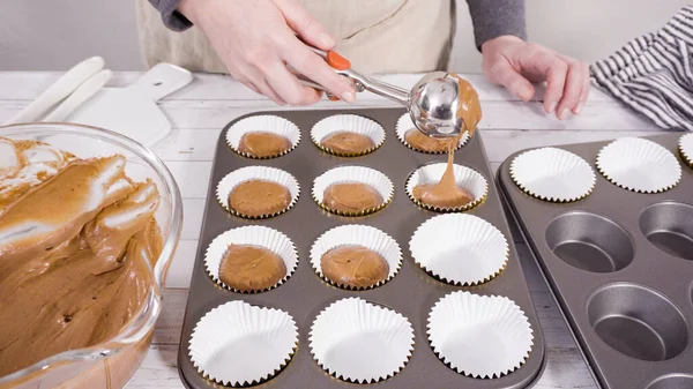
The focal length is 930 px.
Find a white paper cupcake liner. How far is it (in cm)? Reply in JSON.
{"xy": [479, 334], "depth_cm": 57.6}
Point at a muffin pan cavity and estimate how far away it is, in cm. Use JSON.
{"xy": [638, 322], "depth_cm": 60.6}
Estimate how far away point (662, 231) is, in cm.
66.4
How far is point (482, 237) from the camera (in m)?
0.625
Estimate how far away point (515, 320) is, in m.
0.568
